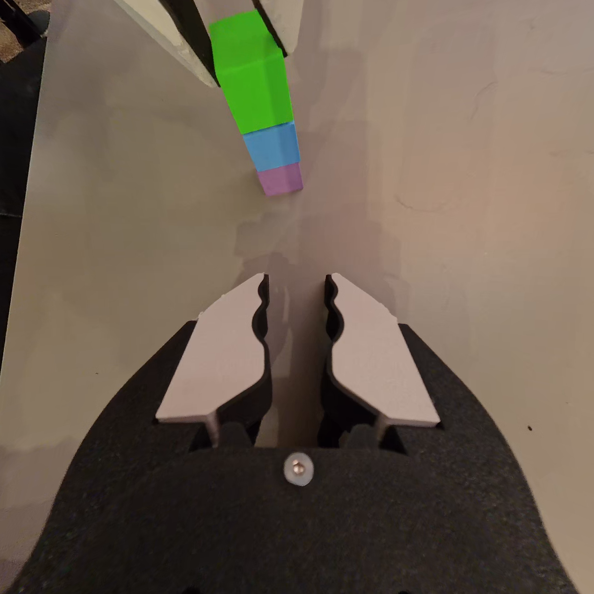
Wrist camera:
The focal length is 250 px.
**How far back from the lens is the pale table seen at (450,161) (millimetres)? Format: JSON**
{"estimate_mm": 151}

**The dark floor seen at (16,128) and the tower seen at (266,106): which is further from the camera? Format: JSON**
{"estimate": "dark floor"}

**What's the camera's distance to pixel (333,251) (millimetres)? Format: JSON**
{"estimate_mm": 152}

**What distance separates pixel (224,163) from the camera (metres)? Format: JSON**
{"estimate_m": 0.175}

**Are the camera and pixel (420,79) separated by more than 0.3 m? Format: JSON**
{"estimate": false}

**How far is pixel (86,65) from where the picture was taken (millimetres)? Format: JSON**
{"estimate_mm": 214}

